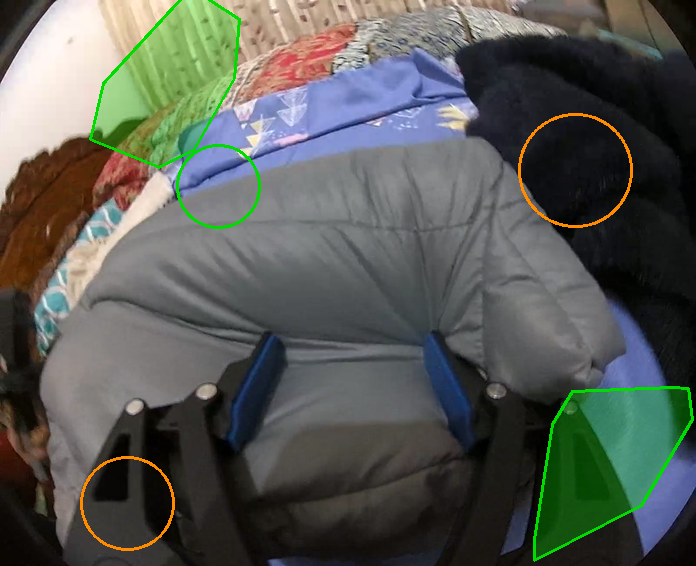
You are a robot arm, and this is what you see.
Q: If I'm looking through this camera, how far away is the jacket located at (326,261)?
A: ~9.7 cm
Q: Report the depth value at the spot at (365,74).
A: ~42.9 cm
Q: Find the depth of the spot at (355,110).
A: ~43.9 cm
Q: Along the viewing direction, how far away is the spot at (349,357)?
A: ~10.6 cm
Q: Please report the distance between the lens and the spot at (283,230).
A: ~10.0 cm
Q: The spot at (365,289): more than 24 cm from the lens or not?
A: No
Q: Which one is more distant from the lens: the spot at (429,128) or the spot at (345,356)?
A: The spot at (429,128)
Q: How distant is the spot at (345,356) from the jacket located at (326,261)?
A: ~3.9 cm
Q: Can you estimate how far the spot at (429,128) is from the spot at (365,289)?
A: ~30.8 cm
